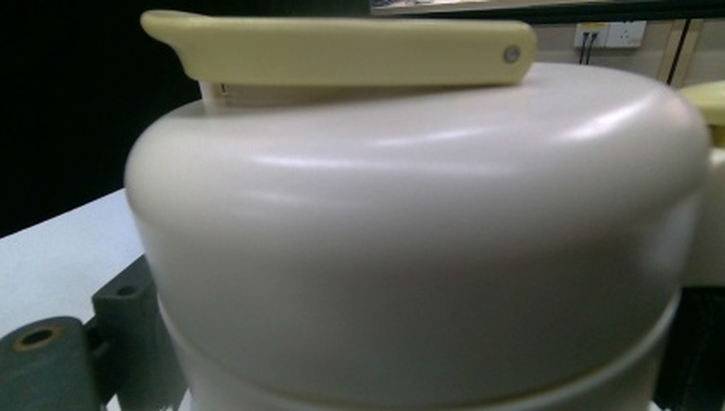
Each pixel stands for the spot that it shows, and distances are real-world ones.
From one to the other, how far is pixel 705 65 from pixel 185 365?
4.724ft

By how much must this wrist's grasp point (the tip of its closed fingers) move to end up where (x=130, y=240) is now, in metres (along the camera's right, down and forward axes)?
(-0.206, 0.024, 0.203)

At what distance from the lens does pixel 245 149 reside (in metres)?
0.05

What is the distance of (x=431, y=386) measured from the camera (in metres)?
0.05

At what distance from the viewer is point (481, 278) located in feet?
0.15

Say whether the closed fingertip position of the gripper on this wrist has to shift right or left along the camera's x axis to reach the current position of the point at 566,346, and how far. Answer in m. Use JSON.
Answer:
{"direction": "right", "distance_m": 0.021}

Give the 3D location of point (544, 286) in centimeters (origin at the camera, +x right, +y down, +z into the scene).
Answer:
(2.4, 1.1, 4.9)

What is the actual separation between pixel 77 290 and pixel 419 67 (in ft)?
1.00

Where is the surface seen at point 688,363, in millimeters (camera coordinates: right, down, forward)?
(60, 29, 68)

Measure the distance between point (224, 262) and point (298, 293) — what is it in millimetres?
11

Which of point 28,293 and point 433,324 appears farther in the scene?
point 28,293

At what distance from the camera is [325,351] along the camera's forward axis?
52 mm

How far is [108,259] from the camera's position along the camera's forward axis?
0.963 ft

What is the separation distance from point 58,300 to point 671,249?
0.33 m

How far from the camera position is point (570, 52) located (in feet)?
3.95

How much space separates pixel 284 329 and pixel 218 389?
23 millimetres

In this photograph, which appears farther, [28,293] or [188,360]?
[28,293]

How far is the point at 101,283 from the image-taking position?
26.8 centimetres

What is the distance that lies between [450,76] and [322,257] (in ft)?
0.13

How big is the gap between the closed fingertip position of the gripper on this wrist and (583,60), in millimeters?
1378

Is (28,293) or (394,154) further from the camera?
(28,293)

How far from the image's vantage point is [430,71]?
62 mm

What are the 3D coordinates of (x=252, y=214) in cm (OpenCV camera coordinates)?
(-1.4, 0.1, 4.9)

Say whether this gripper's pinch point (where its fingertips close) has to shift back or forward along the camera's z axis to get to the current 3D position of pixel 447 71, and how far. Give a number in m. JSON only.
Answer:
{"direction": "back", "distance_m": 0.050}

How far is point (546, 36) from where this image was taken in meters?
1.23
